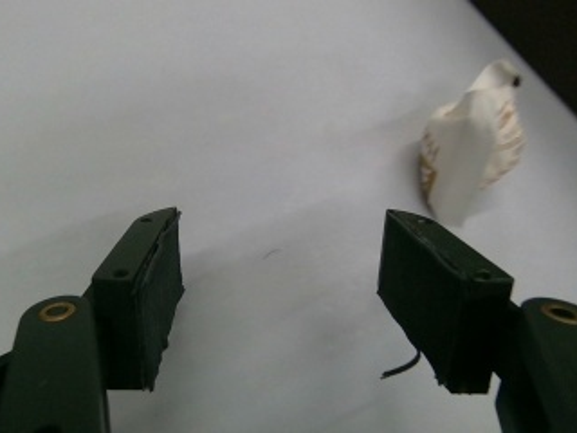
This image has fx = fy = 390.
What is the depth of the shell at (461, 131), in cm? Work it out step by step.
Physical span ≈ 3.0 cm
Edges: (436, 109), (507, 171)
Apparent span = √((507 − 436)² + (171 − 109)²) = 94 px
Distance = focal length × physical span / apparent span = 390 × 3.0 / 94 = 12.4 cm
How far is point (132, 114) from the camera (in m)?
0.14
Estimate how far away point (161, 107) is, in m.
0.14
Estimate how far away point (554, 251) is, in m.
0.14
